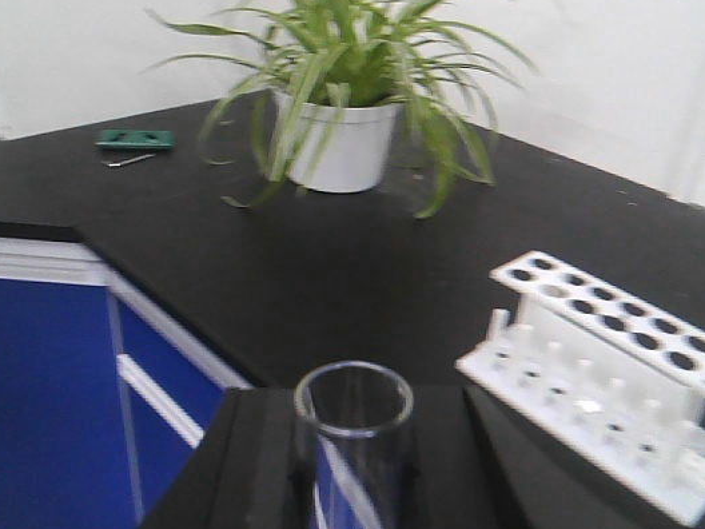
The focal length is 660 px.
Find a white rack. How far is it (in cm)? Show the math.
Position in the image: (602, 368)
Endpoints: (572, 447), (651, 305)
Apparent size = sqrt((651 - 572)**2 + (447 - 305)**2) = 162 px
Actual size ~ 13.6 cm
Depth = focal length * actual size / apparent size = 660 * 13.6 / 162 = 55.4 cm
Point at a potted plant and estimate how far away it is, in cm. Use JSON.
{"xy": [353, 50], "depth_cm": 79.9}
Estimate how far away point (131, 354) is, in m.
0.891
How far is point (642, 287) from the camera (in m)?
0.770
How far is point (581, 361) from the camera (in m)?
0.550
